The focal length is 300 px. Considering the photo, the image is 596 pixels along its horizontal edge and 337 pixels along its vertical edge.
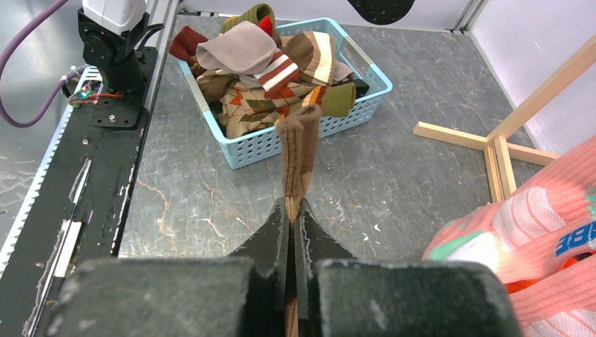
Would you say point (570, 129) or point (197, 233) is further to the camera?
point (570, 129)

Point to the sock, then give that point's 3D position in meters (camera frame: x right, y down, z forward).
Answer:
(299, 151), at (0.001, -0.007, 0.112)

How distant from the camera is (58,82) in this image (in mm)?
510

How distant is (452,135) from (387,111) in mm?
122

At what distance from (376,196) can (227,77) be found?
0.29m

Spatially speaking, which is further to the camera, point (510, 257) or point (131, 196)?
point (131, 196)

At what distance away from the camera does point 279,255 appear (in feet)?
0.26

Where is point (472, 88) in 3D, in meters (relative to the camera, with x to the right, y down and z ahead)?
(0.375, -0.172, 0.642)

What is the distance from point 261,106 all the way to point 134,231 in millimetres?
243

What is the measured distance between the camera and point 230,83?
461 mm

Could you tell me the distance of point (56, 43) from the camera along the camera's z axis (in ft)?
1.86

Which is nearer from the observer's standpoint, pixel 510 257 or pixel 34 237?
pixel 510 257

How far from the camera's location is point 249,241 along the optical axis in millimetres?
91

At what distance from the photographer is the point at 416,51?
0.69 metres

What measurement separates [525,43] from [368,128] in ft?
1.35

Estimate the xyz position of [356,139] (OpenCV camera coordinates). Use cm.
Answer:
(10.5, -5.3, 53.0)

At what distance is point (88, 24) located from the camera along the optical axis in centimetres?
39.7

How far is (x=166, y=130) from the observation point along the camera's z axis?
19.41 inches
